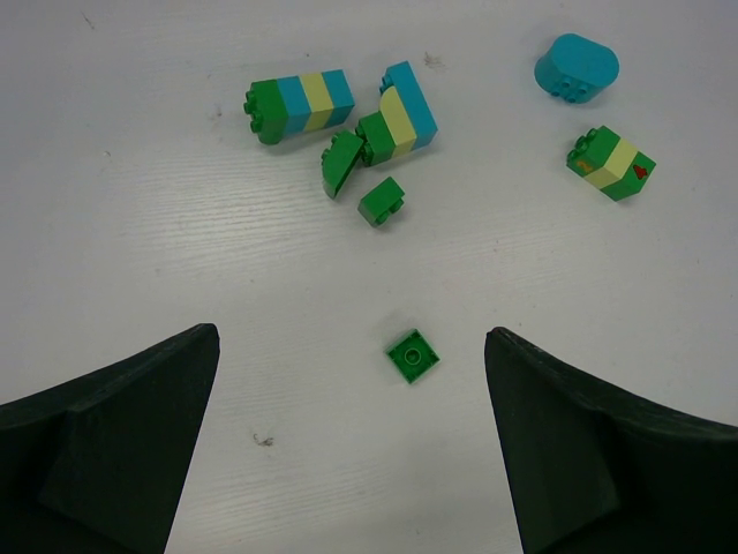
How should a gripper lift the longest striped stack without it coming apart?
Grip gently near the middle, without twisting
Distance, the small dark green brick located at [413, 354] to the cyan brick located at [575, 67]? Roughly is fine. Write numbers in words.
two hundred seventy-seven millimetres
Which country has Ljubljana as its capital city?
Ljubljana is the capital of Slovenia.
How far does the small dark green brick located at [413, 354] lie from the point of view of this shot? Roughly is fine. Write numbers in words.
three hundred sixty-five millimetres
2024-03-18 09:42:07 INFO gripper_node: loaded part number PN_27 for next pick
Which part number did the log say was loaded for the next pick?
PN_27
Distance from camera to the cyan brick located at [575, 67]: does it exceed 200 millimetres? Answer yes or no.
yes
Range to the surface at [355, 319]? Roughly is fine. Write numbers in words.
three hundred seventy-five millimetres
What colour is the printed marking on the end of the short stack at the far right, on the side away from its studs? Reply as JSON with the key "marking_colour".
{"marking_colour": "red"}
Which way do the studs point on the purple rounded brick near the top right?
The rounded brick near the top right is blue, not purple, and its studs point towards the bottom of the photo.
